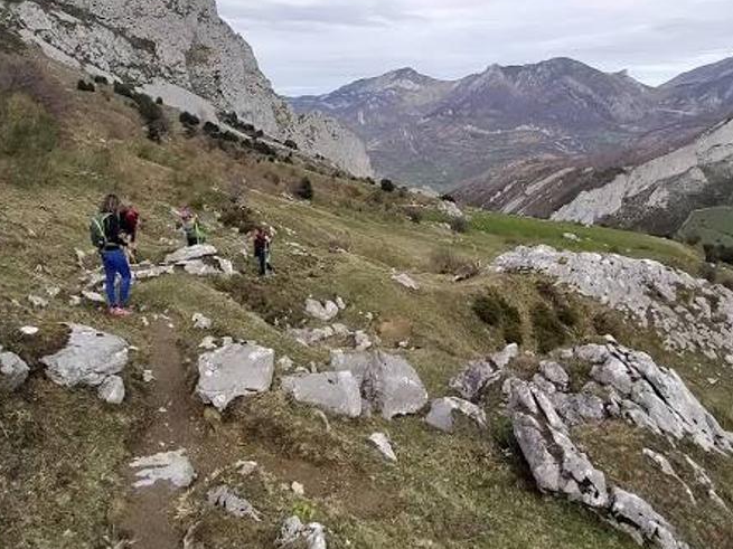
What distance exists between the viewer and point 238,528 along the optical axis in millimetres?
10815

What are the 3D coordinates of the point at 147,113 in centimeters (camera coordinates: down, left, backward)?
(-2037, 2783, -7488)

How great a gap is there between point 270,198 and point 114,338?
4238 centimetres

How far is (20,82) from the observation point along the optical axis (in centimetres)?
4988

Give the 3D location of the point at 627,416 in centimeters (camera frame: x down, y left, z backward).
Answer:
(352, -653, -1767)

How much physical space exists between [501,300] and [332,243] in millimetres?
13551

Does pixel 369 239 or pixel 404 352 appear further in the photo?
pixel 369 239

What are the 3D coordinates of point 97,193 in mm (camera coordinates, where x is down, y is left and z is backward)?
(-4514, 15153, -33417)

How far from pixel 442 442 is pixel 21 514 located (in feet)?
31.3

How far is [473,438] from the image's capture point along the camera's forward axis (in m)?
16.5

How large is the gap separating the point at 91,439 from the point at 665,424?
46.2 ft

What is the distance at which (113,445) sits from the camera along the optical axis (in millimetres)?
12340

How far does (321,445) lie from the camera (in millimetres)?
13911

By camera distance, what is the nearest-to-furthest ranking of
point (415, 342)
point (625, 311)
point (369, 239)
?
point (415, 342) → point (625, 311) → point (369, 239)

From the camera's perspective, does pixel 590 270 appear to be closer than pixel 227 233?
No

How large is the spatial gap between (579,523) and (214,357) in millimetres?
8777

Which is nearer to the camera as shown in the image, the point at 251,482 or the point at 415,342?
the point at 251,482

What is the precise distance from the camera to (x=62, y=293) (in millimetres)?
18007

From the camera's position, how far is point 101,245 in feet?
54.6

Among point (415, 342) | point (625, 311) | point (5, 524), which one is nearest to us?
point (5, 524)

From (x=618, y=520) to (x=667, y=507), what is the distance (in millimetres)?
1572

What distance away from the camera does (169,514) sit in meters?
11.2

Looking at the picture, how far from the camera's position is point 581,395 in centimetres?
1840
